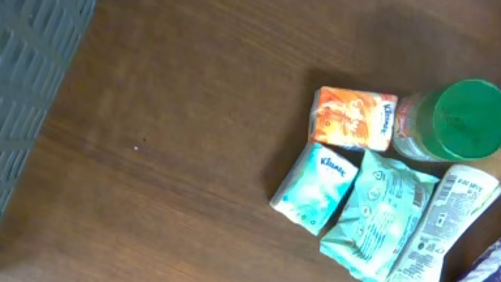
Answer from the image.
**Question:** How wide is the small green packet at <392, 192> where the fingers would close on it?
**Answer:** about 62 mm

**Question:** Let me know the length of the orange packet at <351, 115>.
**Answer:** about 78 mm

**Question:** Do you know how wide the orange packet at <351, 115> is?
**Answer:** about 54 mm

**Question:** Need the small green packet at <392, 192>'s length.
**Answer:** about 113 mm

